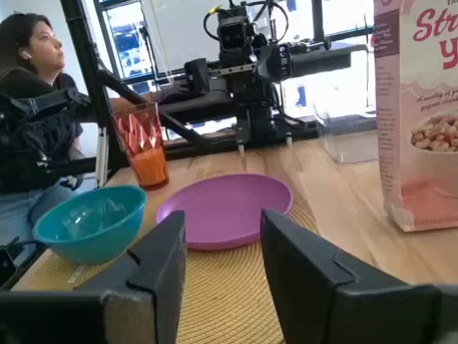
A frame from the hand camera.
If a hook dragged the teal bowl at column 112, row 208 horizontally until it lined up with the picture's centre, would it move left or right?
right
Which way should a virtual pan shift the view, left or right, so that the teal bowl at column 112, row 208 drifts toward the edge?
right
